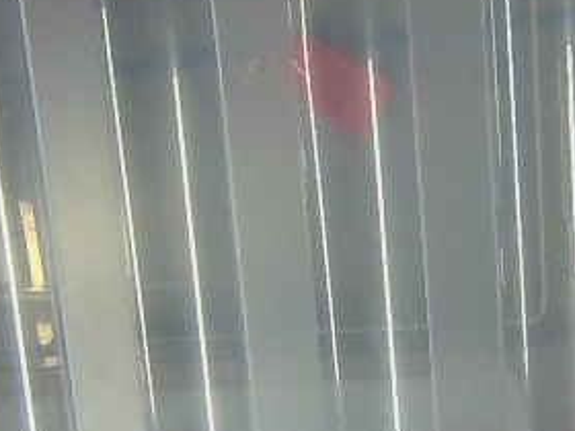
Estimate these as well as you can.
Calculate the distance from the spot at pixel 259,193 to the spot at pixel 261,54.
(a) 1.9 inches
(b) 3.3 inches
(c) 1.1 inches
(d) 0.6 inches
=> a
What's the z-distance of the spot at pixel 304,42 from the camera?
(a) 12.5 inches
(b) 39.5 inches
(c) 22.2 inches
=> a
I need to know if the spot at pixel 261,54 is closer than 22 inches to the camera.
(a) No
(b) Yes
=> b
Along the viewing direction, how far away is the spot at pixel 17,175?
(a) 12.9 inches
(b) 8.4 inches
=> a
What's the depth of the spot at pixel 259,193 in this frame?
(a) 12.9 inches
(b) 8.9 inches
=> a
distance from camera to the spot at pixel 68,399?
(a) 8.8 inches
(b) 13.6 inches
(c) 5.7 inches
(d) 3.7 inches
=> b
